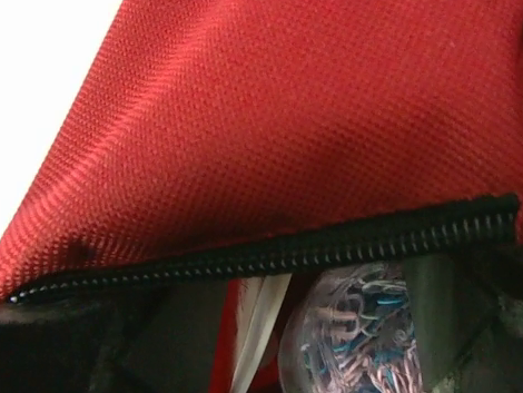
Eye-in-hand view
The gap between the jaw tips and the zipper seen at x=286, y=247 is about 7 centimetres.
